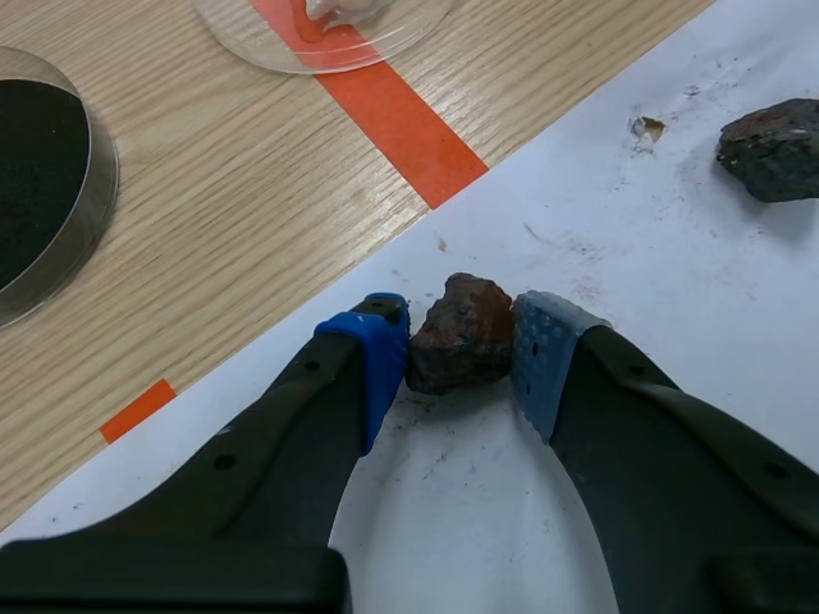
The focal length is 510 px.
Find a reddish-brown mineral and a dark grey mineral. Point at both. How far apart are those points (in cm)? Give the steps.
Reddish-brown mineral: at (465, 334), depth ~ 12.2 cm
Dark grey mineral: at (776, 150), depth ~ 11.9 cm
Difference in the image plane ~ 8.6 cm
Depth difference = 12.2 - 11.9 = 0.3 cm
Distance = sqrt(difference in the image plane**2 + depth difference**2) = sqrt(8.6**2 + 0.3**2) = 8.6 cm
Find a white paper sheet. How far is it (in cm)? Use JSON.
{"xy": [666, 294], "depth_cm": 12.4}
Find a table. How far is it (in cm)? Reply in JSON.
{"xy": [230, 218], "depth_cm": 13.8}
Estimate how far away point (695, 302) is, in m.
0.123
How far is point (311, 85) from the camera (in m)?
0.150
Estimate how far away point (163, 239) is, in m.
0.137
